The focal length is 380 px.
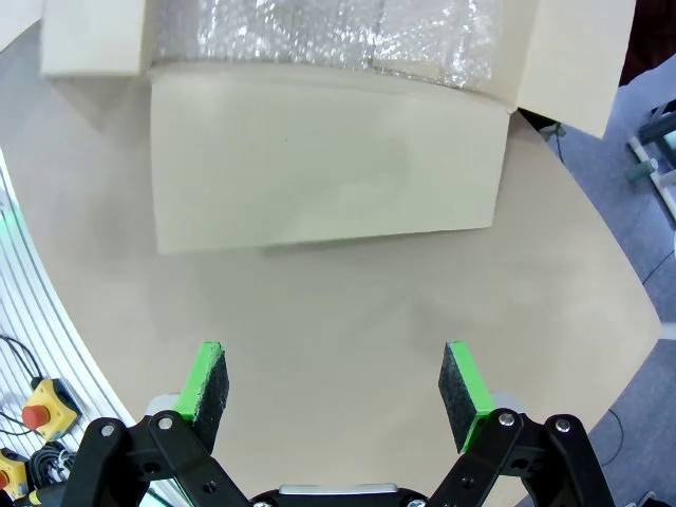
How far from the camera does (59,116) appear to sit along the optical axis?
1.382 feet

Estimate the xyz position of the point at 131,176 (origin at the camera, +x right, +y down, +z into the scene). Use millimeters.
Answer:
(-249, -101, 406)

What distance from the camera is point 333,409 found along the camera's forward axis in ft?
1.25

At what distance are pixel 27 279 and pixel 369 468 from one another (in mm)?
649

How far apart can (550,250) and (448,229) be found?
0.14m

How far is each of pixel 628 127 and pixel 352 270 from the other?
1775 mm

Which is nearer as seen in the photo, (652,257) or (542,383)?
(542,383)

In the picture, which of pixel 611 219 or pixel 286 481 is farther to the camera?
pixel 611 219

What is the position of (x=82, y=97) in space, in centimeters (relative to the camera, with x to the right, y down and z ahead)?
(-36.5, -23.3, 42.4)

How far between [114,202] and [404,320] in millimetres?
363

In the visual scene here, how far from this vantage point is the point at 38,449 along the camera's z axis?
0.50 meters

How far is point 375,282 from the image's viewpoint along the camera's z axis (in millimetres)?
395

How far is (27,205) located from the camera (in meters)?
0.41

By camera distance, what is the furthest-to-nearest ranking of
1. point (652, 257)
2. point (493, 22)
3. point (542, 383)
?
point (652, 257), point (542, 383), point (493, 22)

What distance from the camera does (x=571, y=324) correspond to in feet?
1.29

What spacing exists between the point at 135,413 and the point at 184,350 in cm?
10.5

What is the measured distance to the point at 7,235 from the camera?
1.734 feet

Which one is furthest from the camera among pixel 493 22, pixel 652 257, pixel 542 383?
pixel 652 257

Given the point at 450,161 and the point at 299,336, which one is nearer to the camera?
the point at 450,161

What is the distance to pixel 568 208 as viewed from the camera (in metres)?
0.41

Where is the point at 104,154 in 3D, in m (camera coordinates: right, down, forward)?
(-0.299, -0.135, 0.411)

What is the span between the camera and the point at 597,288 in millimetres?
398

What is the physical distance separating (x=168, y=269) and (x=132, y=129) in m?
0.19
